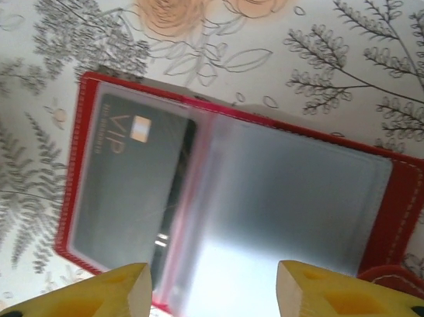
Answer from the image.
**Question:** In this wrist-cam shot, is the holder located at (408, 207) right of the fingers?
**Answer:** yes

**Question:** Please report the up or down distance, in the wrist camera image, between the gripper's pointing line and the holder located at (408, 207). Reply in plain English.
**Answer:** Target offset 10 millimeters up.

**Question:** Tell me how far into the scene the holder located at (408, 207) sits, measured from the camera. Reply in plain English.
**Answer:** Depth: 108 millimeters.

